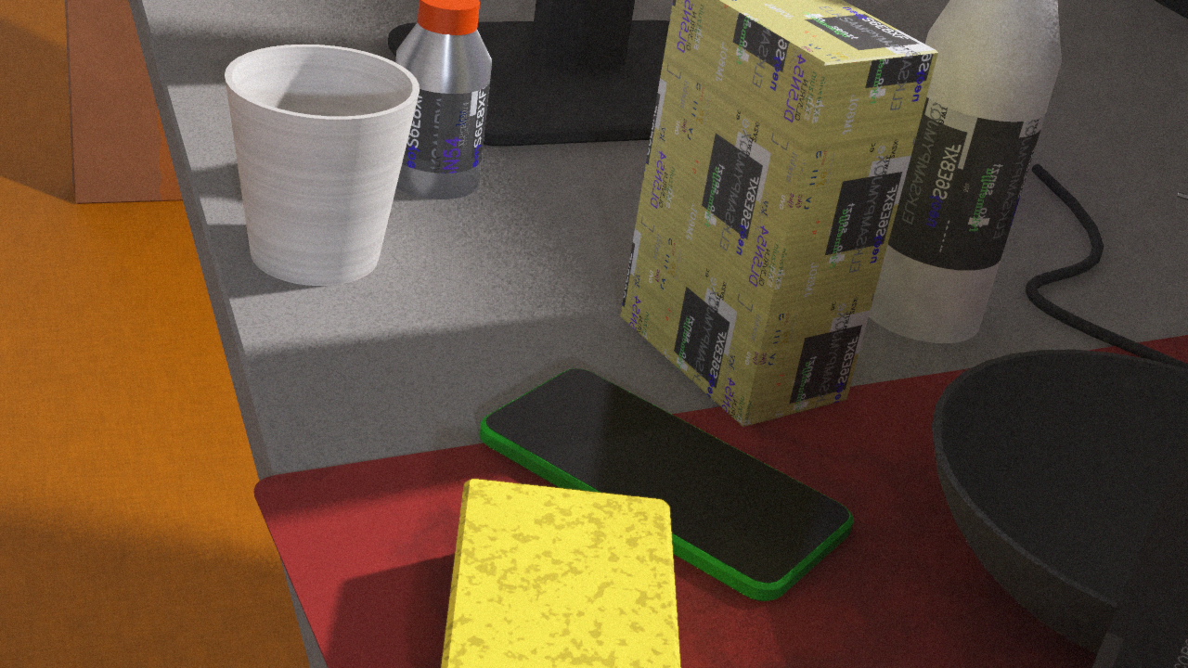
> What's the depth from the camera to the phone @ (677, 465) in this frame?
59.8 centimetres
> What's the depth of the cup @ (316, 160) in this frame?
65.4 centimetres
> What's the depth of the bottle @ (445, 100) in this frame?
76.1 centimetres
